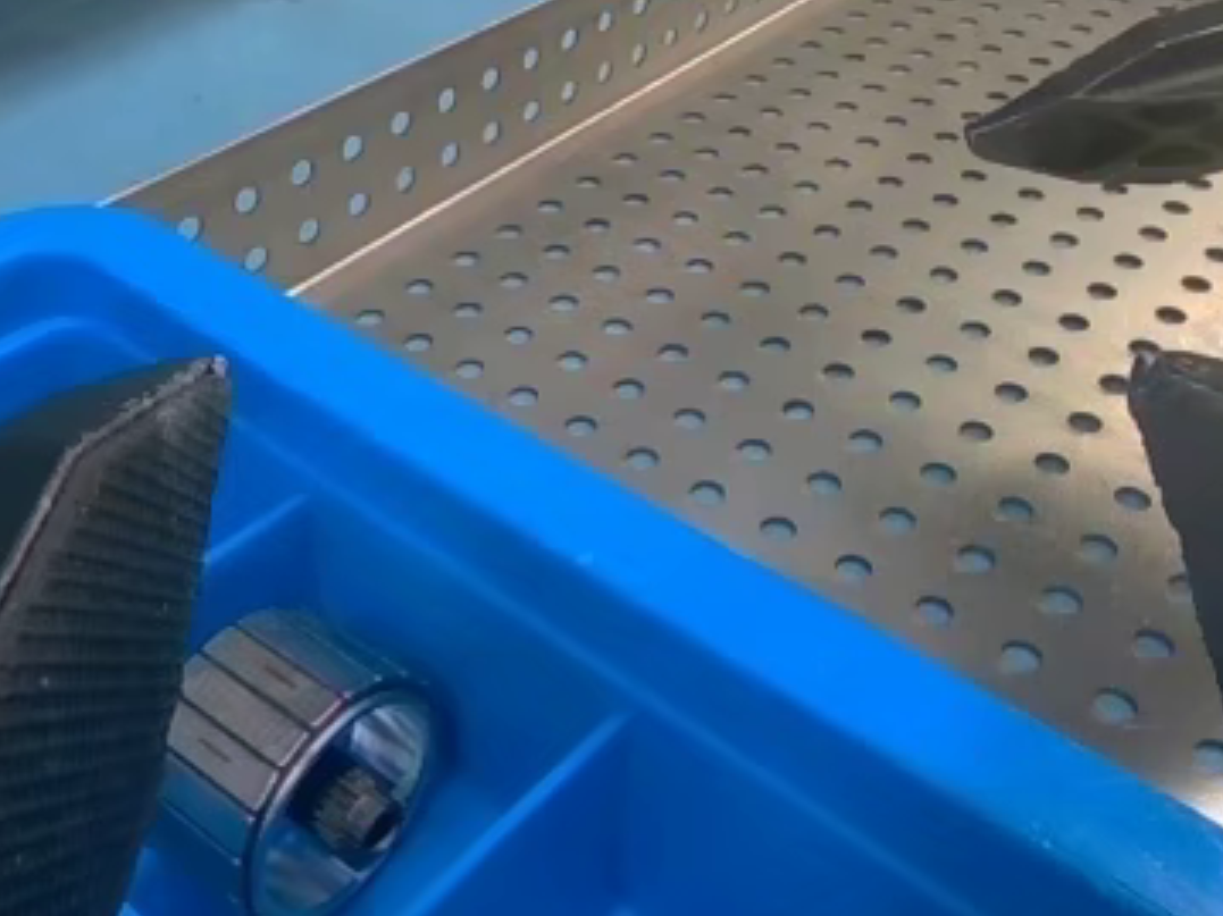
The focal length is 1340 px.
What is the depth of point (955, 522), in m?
0.230
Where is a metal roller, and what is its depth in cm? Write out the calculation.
Pixel: (301, 733)
Edge pixels: (219, 879), (357, 644)
Size in the image = √((357 - 219)² + (879 - 644)²) = 273 px
Physical size ≈ 3.1 cm
Distance from the camera = focal length × physical size / size in the image = 1340 × 3.1 / 273 = 15.2 cm
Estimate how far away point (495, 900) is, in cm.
14.3
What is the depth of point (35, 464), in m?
0.079
